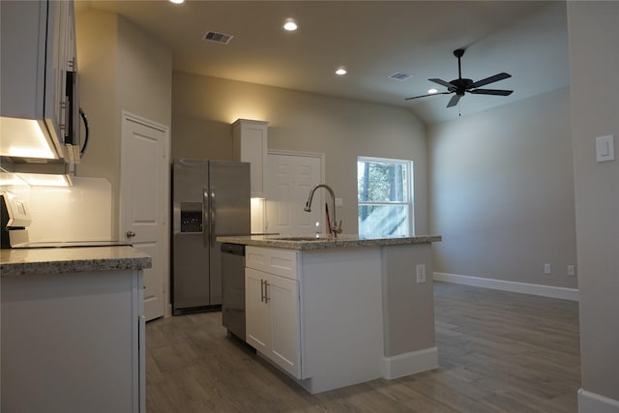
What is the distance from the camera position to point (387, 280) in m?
2.58

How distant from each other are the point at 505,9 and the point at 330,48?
1.82 metres

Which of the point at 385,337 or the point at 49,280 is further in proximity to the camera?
the point at 385,337

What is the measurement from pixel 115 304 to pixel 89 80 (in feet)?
10.4

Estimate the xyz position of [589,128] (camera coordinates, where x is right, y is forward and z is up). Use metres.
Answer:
(1.37, 1.96, 0.38)

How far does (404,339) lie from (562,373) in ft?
3.43

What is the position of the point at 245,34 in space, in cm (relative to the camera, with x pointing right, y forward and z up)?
(-68, 425, 183)

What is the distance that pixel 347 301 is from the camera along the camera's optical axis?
8.02 feet

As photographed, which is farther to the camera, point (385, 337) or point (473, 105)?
point (473, 105)

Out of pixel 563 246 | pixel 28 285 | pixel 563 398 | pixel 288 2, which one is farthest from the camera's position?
pixel 563 246

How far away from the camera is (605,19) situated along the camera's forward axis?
1.89 m

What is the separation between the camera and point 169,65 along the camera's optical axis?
457 cm

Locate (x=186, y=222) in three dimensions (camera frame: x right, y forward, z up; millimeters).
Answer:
(-1430, 4641, -191)

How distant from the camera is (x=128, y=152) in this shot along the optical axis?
3.93 m

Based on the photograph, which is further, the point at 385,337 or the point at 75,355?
the point at 385,337

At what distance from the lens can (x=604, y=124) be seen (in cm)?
191

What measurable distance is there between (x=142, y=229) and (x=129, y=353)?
120 inches

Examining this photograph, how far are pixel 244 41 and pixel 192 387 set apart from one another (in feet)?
11.5

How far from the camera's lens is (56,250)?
5.74ft

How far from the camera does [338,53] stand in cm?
478

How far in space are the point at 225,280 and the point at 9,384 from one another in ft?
7.69

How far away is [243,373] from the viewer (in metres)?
2.66

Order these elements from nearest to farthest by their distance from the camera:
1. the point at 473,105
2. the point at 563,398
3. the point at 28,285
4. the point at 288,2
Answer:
the point at 28,285
the point at 563,398
the point at 288,2
the point at 473,105
